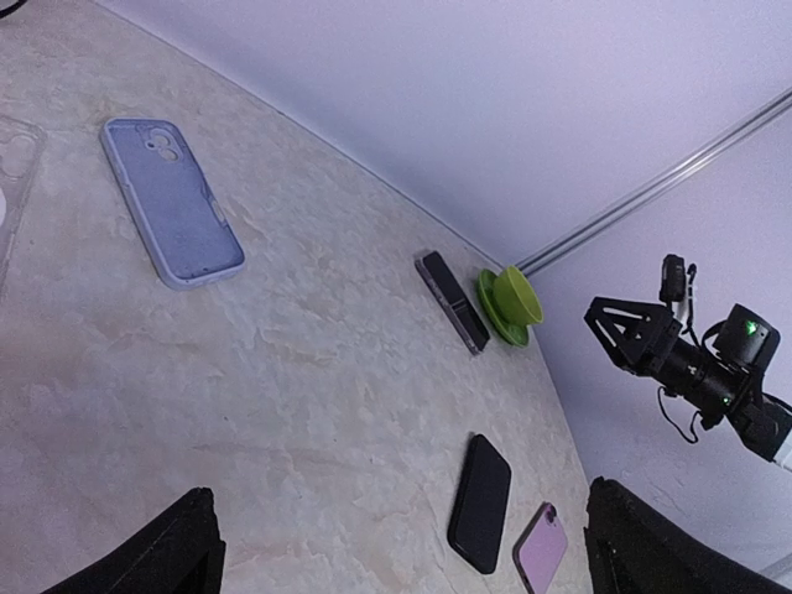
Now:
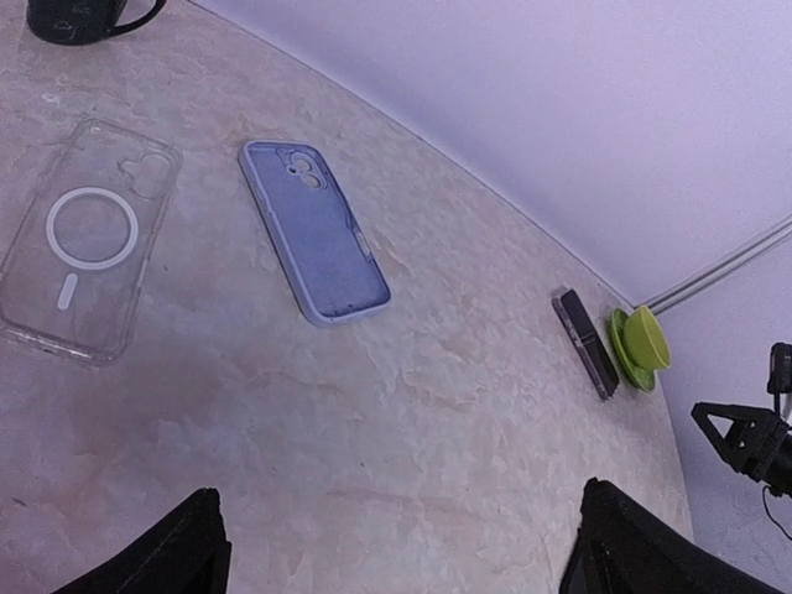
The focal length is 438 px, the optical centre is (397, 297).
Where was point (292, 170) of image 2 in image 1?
[150, 145]
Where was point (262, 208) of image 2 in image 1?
[121, 181]
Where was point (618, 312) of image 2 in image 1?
[485, 273]
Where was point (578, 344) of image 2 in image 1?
[443, 302]
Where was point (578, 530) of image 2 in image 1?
[458, 478]
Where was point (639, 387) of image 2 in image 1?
[512, 343]
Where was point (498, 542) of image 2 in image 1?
[374, 491]
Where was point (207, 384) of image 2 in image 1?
[73, 348]
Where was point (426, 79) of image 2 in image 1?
[286, 55]
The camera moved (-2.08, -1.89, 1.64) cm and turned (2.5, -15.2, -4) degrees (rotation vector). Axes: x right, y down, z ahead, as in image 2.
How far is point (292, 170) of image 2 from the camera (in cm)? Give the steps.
In image 1: (150, 145)
Lens distortion: too large to triangulate
Depth ≈ 32.0 cm
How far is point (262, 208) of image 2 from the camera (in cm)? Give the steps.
In image 1: (121, 181)
Lens distortion: too large to triangulate
Depth ≈ 28.0 cm
